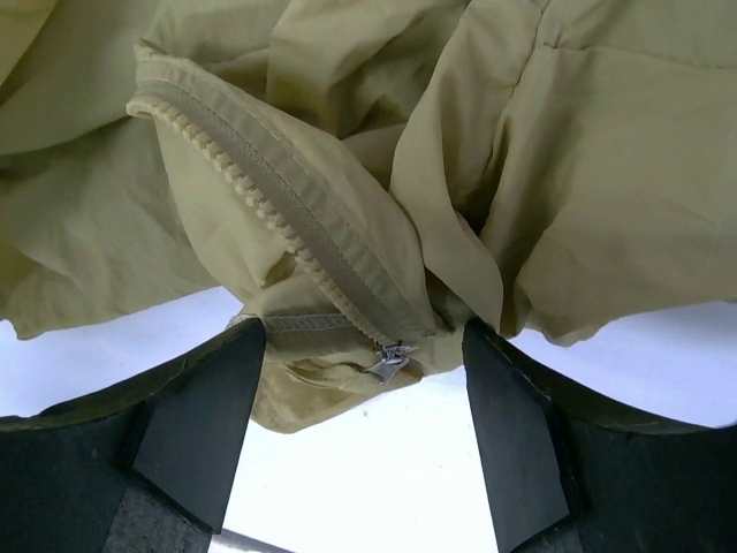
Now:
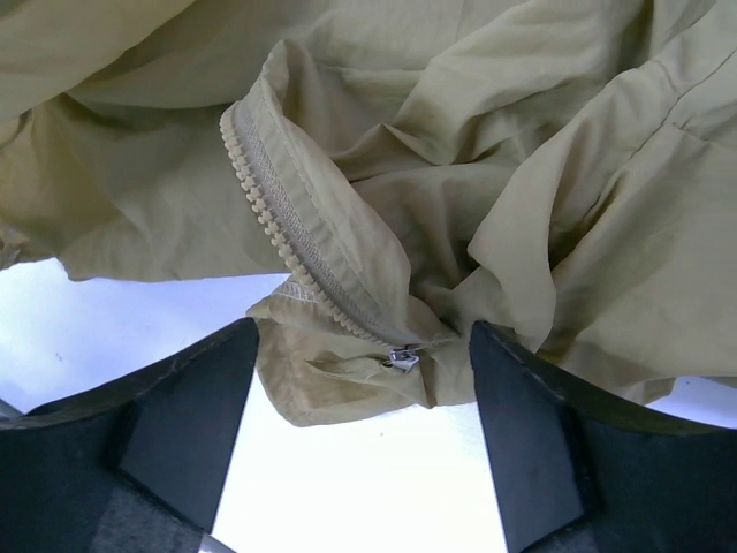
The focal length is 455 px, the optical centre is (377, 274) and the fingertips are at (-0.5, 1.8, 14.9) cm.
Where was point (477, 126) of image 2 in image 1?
[349, 89]
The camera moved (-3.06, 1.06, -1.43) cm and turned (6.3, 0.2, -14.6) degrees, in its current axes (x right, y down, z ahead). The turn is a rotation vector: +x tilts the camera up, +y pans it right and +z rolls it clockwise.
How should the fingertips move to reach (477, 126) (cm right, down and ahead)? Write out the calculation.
Match in image 1: (349, 89)
Lens distortion: small
Corrected for the turn = (349, 89) rotated by (-6.3, -0.2, 14.6) degrees = (388, 143)
Disparity in x = 388 - 477 = -89 px
Pixels from centre = 388 - 377 = 11 px
Depth = (focal length * move right - pixels from centre * move ahead) / disparity = (455 * (-3.06) - 11 * (-1.43)) / (-89) = (-1392.3 - (-15.73)) / (-89) = -1376.57 / (-89) = 15.5 cm
Right of the camera = (x - centre x) * depth / focal length = (477 - 377) * 15.5 / 455 = 3.4 cm
Down from the camera = (y - centre y) * depth / focal length = (126 - 274) * 15.5 / 455 = -5.0 cm
Offset = (right, down, depth) - fingertips = (3.4, -5.0, 15.5) - (-0.5, 1.8, 14.9) = (3.9, -6.8, 0.6) cm
Would the fingertips close on that exact spot? no
